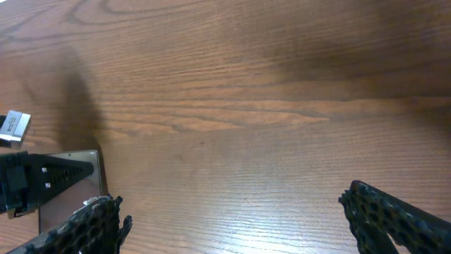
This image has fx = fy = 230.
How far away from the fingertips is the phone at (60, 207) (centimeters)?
38.4 centimeters
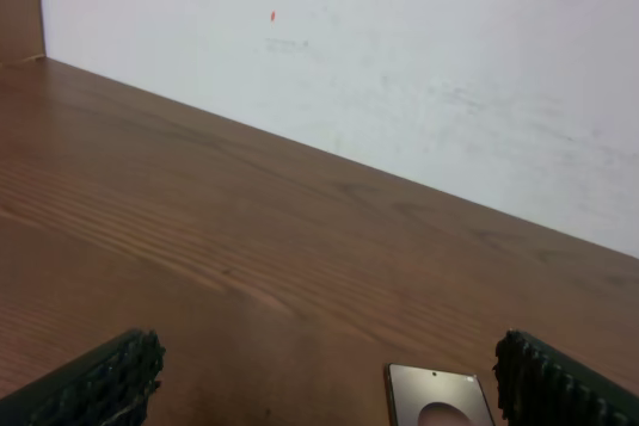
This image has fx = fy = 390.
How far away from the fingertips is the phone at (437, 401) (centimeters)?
22.1 centimeters
